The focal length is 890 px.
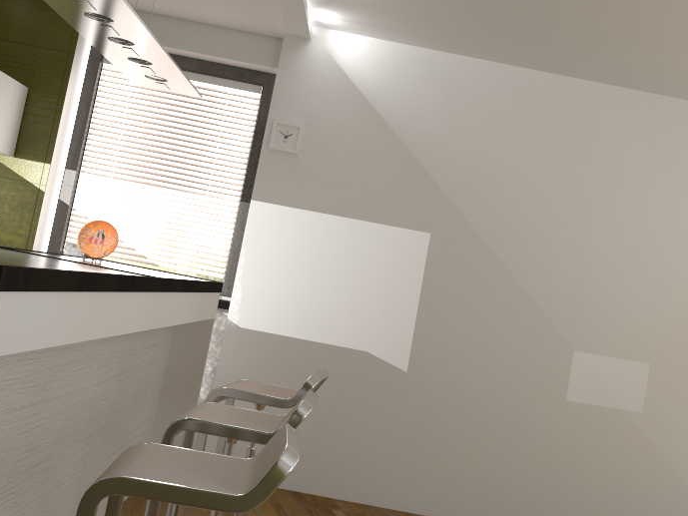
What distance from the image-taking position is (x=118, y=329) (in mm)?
2863

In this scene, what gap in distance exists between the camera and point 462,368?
17.3ft

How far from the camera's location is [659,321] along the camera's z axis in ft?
17.2

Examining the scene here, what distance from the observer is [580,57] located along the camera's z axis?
16.1 feet

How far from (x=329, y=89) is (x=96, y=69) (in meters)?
1.51

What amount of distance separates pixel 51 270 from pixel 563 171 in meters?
3.80

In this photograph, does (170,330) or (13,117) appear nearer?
(170,330)

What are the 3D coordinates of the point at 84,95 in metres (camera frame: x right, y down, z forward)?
(-1.63, -1.03, 5.64)

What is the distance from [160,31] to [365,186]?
160 centimetres

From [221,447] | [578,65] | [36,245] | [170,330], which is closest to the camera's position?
[221,447]

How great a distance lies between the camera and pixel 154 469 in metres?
2.02

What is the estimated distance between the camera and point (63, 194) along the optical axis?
18.4 ft

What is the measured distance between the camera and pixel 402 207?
5.31 m

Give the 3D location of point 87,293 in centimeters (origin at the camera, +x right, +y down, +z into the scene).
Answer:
(-70, 10, 247)

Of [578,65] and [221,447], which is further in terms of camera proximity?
[578,65]

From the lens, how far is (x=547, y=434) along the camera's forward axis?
5.24 m

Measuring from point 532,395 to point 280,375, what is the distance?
1.51 meters

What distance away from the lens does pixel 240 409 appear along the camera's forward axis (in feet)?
10.2

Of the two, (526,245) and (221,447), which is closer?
(221,447)

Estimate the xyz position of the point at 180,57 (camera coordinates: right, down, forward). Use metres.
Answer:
(-1.03, -1.27, 5.64)

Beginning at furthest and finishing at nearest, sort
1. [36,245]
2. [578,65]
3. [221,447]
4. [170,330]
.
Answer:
[36,245] > [578,65] > [170,330] > [221,447]

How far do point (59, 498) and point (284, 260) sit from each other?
2.28 meters

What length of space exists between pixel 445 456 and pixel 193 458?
129 inches
